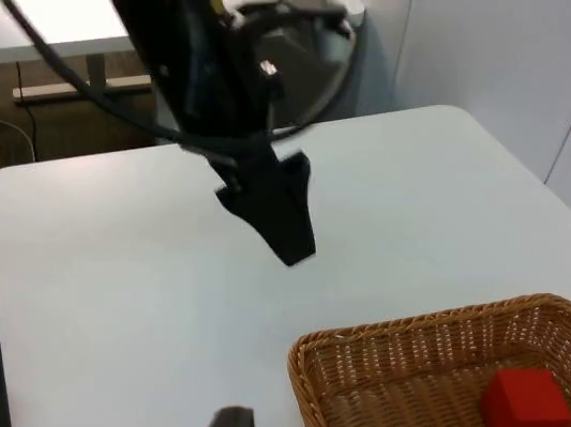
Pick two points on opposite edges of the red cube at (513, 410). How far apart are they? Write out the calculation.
Actual size ~ 7.1 cm
Edges: (482, 410), (569, 410)
Size in pixels = 569 - 482 = 87 px
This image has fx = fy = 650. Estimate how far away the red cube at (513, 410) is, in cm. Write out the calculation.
Depth = focal length * actual size / size in pixels = 650 * 7.1 / 87 = 53.0 cm
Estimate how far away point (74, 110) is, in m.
2.244
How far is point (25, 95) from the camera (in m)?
2.250
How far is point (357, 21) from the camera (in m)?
1.240
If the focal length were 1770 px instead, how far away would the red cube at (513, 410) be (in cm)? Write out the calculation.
Depth = focal length * actual size / size in pixels = 1770 * 7.1 / 87 = 144.4 cm
